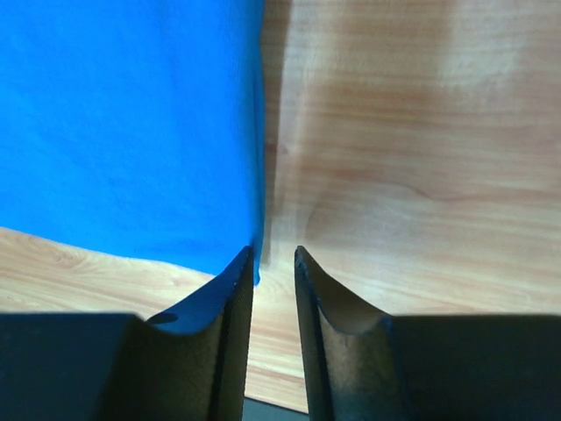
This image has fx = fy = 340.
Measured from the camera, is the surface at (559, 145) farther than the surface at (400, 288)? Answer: no
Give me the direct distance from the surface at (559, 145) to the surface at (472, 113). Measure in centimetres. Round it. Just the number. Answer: 3
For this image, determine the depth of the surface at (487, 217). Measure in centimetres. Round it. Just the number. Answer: 12
